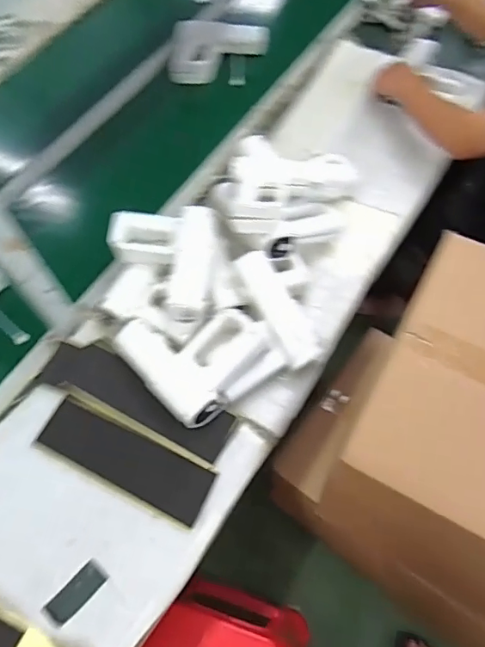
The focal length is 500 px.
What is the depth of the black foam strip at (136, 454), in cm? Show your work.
Endpoints: (51, 417), (204, 502)
Actual span ~ 28.3 cm
Span in pixels = sqrt((204 - 51)**2 + (502 - 417)**2) = 175 px
Depth = focal length * actual span / span in pixels = 500 * 28.3 / 175 = 80.9 cm
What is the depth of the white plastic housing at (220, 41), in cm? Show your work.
Endpoints: (172, 46), (265, 53)
Actual span ~ 23.6 cm
Span in pixels = sqrt((265 - 172)**2 + (53 - 46)**2) = 93 px
Depth = focal length * actual span / span in pixels = 500 * 23.6 / 93 = 126.9 cm
